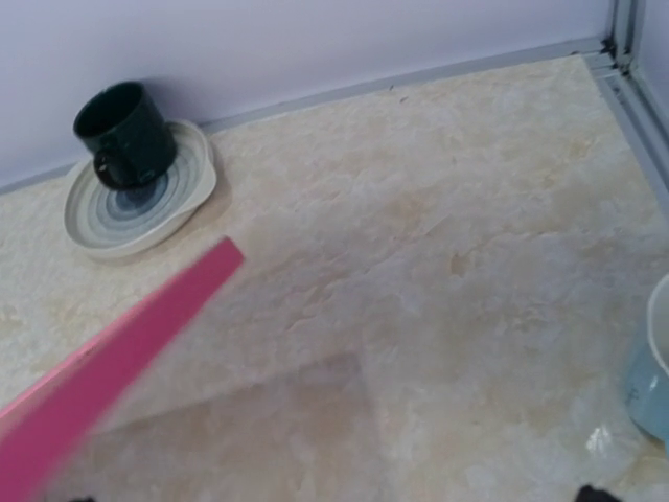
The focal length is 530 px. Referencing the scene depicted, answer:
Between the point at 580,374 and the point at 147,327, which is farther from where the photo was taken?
the point at 580,374

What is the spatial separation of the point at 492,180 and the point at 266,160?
0.767 feet

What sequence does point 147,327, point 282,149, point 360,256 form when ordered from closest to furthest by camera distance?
point 147,327
point 360,256
point 282,149

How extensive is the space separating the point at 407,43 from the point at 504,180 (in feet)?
0.67

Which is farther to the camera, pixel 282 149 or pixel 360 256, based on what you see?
pixel 282 149

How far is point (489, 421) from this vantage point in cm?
34.8

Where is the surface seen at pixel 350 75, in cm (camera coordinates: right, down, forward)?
(2.5, -20.0, 59.0)

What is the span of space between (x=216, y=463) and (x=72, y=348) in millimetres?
204

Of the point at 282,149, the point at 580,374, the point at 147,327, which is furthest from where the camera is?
the point at 282,149

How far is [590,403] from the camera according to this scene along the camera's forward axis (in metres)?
0.33

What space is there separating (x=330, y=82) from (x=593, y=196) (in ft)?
1.04

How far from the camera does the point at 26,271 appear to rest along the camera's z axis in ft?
1.86

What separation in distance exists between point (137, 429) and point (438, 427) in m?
0.24

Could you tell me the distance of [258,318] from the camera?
446 mm

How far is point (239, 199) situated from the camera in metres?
0.53

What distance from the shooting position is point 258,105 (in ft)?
2.02

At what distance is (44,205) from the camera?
627mm

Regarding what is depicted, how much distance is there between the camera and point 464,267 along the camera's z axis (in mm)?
421

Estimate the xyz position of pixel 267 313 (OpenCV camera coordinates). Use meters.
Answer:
(-0.052, 0.052, 0.447)

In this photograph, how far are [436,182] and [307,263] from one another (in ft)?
0.45

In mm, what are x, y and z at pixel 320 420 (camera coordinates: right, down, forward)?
(-6, 124, 381)

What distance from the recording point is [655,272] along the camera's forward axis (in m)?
0.37
